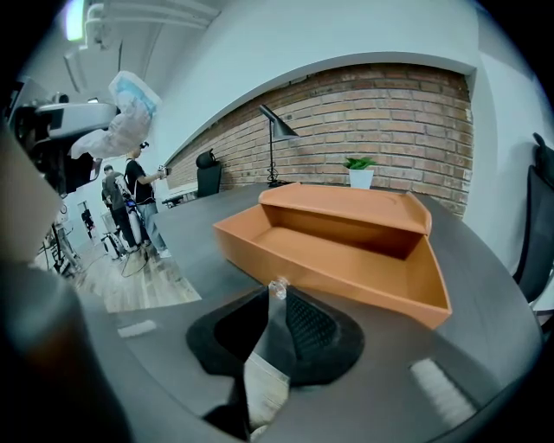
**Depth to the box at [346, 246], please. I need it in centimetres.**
18.5 centimetres

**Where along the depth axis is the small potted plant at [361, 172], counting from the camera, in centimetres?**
47.2 centimetres

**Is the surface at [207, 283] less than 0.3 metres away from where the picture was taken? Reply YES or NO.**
YES

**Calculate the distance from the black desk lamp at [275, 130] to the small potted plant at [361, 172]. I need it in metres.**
0.512 metres

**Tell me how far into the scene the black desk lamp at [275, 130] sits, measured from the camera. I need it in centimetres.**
66.1 centimetres

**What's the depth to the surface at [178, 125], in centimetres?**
148.0 centimetres

